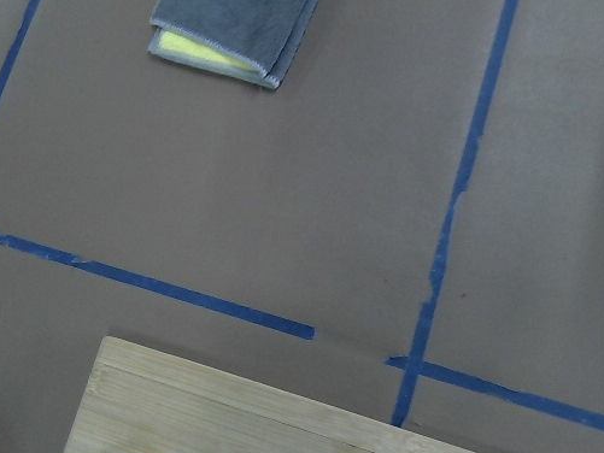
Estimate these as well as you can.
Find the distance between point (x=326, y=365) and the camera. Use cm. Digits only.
39.5
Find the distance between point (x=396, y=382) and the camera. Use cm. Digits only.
38.7
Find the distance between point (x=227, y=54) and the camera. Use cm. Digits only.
45.0
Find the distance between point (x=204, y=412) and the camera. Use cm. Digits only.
38.2
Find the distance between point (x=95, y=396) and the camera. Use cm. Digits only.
39.4
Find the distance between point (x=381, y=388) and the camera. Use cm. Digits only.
38.7
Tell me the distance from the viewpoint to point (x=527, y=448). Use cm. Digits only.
36.8
